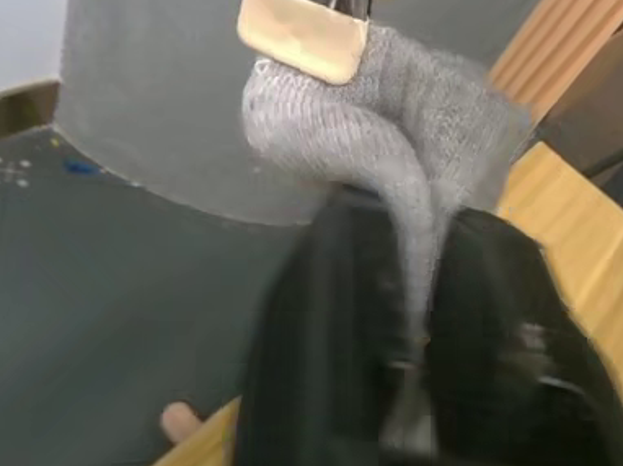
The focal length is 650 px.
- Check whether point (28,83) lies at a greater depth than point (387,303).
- yes
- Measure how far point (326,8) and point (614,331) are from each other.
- 28.7 centimeters
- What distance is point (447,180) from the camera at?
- 9.2 centimeters
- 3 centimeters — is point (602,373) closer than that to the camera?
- no
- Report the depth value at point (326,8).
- 8.9 centimeters
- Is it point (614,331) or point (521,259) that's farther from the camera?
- point (614,331)
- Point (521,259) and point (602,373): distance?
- 1.6 centimeters
